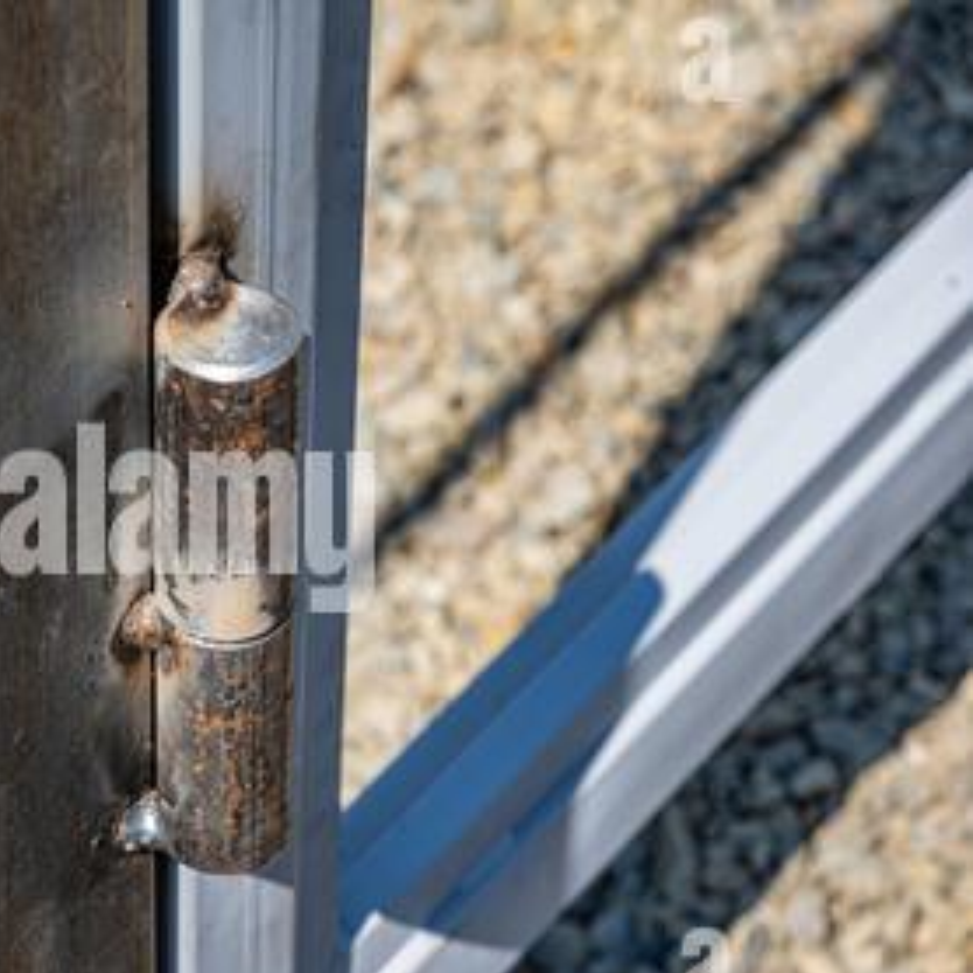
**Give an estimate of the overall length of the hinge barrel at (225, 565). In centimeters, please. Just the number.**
10.0

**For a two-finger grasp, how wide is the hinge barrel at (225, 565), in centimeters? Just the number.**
2.3

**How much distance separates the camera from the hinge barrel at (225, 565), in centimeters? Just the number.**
71.1

